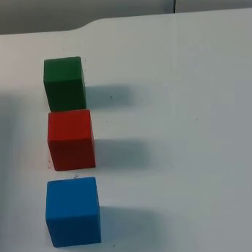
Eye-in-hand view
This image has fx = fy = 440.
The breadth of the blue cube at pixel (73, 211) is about 1.9 inches.
